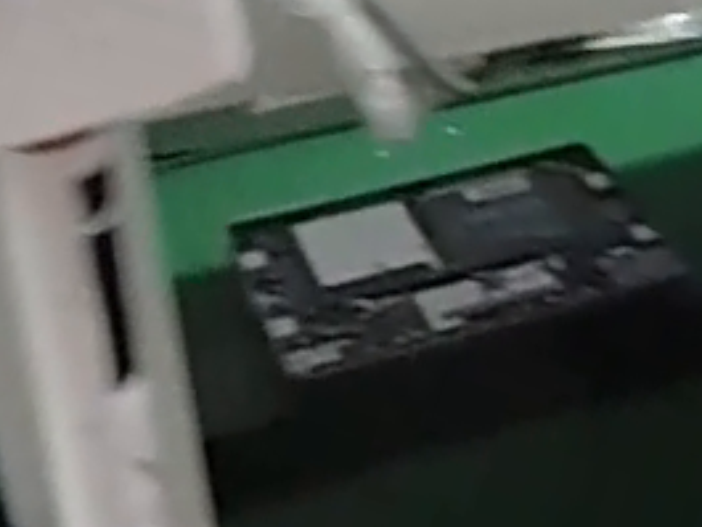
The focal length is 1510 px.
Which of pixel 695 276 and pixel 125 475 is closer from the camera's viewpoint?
pixel 125 475

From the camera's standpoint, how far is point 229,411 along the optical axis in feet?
2.81

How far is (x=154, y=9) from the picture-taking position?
0.809 feet

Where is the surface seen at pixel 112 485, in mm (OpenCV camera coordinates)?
(-47, 44, 314)

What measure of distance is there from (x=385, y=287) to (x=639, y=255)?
161 mm

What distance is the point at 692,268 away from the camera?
924mm

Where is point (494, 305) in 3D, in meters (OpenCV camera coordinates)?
(0.086, 0.026, 0.907)

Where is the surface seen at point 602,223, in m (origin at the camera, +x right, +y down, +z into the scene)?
(0.163, -0.025, 0.971)

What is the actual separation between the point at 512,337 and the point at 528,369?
0.03m

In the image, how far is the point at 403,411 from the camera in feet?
2.79

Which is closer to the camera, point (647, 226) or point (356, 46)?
point (356, 46)

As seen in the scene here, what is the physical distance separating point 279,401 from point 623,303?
214mm

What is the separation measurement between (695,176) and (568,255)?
121 mm

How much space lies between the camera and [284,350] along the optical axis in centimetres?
89.1

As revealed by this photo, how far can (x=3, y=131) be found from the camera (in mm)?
248

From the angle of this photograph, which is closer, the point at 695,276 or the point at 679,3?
the point at 679,3

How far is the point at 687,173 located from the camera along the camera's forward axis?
3.290 feet

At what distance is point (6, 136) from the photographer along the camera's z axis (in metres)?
0.25

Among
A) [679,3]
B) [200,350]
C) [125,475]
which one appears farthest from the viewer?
[200,350]

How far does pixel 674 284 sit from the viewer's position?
91.7 cm

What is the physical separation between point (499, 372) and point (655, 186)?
20.2 centimetres

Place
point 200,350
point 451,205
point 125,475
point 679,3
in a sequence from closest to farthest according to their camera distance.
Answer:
point 125,475, point 679,3, point 200,350, point 451,205
